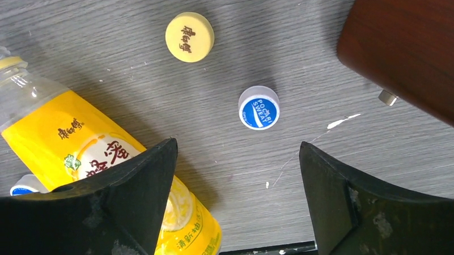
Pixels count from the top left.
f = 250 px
Interpolating halfway from the white cap at <259, 107> toward the yellow bottle at <67, 141>, is the new point to the left or right of where you started?
Options: right | left
Answer:
left
Which direction, left or right in the image, do you nudge the yellow bottle at <67, 141> to move it farther from the white cap at <259, 107>?
Options: left | right
Answer:
left
